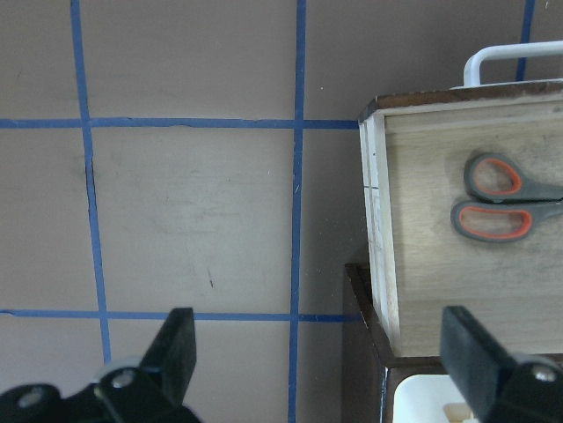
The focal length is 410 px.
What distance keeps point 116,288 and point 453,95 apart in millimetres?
431

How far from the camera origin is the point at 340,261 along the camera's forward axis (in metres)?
0.496

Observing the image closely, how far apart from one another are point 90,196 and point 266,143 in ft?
0.707

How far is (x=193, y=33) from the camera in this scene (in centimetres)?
44.1

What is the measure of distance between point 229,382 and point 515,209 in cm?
39.5

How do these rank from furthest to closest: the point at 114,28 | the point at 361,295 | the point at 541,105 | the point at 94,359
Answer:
the point at 94,359 > the point at 114,28 > the point at 361,295 > the point at 541,105

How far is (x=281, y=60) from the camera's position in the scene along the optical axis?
1.463ft

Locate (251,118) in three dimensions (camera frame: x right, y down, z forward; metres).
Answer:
(-0.042, -0.103, 0.460)

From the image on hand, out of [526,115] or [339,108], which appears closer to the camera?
[526,115]

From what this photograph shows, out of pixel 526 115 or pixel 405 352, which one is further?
pixel 405 352

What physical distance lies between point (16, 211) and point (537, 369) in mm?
547

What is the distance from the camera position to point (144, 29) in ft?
1.444

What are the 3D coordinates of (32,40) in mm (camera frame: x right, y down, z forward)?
(-278, -184, 443)

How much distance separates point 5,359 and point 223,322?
0.291 meters

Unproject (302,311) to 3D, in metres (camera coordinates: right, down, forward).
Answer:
(0.017, 0.125, 0.511)

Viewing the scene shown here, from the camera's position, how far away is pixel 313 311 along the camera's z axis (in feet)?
1.676

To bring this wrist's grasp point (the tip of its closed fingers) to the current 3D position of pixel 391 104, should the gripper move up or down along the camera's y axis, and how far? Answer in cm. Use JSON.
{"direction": "up", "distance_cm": 11.4}

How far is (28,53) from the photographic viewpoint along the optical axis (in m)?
0.446

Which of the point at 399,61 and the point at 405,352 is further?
the point at 399,61

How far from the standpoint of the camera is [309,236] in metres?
0.490

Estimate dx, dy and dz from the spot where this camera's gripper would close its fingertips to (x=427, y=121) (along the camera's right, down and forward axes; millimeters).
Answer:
(99, -110, 168)

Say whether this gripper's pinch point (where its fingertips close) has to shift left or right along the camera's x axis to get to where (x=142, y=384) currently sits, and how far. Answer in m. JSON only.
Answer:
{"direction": "left", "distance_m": 0.046}

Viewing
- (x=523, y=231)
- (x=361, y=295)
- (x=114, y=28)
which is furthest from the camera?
(x=114, y=28)

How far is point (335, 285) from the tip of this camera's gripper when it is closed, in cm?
35.1

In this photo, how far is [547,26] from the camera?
17.17 inches

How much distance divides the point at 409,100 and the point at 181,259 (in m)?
0.328

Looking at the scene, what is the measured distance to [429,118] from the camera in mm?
324
